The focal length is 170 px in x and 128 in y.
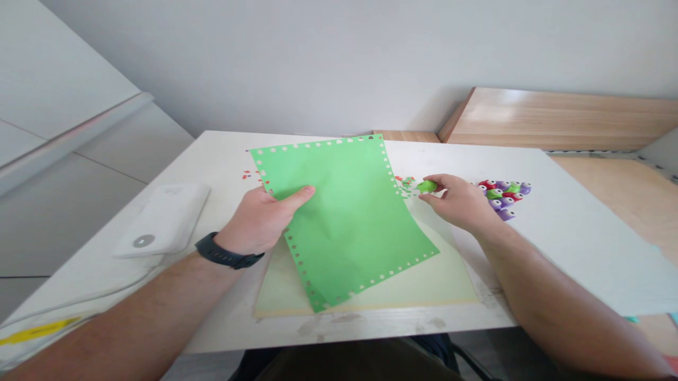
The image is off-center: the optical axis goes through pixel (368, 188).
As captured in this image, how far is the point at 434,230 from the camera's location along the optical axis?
0.30m

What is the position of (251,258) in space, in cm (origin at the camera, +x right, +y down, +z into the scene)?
(-13.3, 10.6, 18.8)

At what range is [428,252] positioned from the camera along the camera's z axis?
0.899 feet

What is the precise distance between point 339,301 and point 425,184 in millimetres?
273

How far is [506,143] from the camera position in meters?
0.98

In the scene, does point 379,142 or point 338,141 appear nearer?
point 338,141

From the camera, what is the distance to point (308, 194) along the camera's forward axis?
0.770 ft

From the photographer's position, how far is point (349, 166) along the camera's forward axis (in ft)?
0.90

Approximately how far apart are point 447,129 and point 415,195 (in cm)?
81.3

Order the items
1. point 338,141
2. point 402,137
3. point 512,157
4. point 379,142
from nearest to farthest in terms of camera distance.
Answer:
point 338,141, point 379,142, point 512,157, point 402,137

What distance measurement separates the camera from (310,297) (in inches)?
8.49

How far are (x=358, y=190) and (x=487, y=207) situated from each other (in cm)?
19.3

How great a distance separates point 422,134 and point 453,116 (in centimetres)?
20.1

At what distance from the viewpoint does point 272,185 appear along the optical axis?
0.716 ft

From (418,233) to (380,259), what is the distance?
0.09 m

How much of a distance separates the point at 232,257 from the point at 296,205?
9.2cm

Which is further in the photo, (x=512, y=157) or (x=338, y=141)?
(x=512, y=157)

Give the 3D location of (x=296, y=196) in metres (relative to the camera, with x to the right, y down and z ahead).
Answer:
(-0.097, 0.015, 0.225)

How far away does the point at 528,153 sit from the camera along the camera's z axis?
0.49 meters

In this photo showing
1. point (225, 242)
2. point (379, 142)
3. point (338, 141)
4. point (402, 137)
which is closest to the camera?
point (225, 242)

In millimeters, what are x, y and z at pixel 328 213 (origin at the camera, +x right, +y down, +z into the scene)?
(-62, 54, 261)

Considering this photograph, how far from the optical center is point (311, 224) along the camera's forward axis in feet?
0.82

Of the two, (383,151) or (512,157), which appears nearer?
(383,151)
